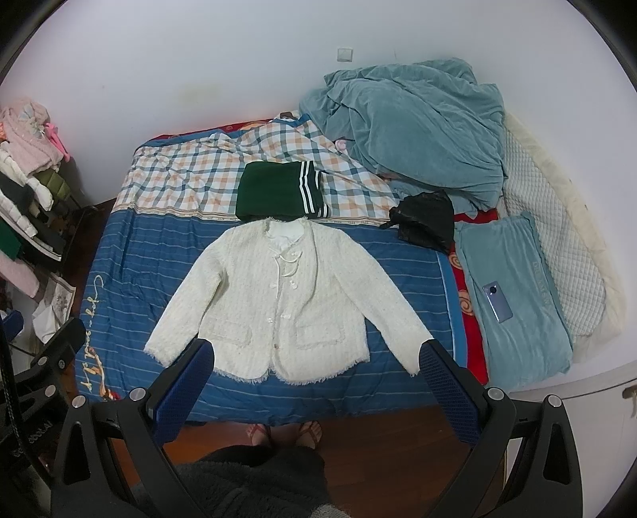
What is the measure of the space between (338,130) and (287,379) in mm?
994

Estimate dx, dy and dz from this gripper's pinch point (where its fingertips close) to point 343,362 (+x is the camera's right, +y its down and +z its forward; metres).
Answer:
(0.066, 0.220, 0.512)

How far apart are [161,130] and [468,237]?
1.711 metres

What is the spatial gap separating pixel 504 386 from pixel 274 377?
2.422ft

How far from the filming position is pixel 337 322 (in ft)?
2.289

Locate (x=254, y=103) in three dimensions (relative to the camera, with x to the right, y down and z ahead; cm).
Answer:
(-35.5, -91.4, 108.1)

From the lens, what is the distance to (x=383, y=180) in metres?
0.955

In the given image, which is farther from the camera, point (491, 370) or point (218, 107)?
point (218, 107)

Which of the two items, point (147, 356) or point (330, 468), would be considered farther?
point (330, 468)

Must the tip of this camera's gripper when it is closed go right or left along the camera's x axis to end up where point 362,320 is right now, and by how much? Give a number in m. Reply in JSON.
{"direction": "right", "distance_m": 0.126}

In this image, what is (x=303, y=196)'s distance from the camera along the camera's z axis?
84.0cm

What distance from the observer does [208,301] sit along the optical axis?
69.1 cm

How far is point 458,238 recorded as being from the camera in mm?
852

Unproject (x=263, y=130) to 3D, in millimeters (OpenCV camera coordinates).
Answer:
(-274, -681, 1038)

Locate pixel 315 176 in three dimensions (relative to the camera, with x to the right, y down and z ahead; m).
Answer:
(-0.017, -0.360, 0.897)

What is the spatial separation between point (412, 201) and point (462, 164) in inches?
10.35

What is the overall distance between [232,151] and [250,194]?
388mm

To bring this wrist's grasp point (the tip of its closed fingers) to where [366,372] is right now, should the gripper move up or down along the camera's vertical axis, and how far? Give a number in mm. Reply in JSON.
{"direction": "down", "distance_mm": 250}

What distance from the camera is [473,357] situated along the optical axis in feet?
2.109

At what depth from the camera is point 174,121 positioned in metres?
1.039

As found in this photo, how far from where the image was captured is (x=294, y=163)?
907mm

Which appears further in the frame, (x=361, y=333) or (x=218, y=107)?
(x=218, y=107)

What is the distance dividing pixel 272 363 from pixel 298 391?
0.104 m

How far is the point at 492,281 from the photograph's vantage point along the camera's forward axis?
72.8cm

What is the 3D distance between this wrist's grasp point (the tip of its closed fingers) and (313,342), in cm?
56.2
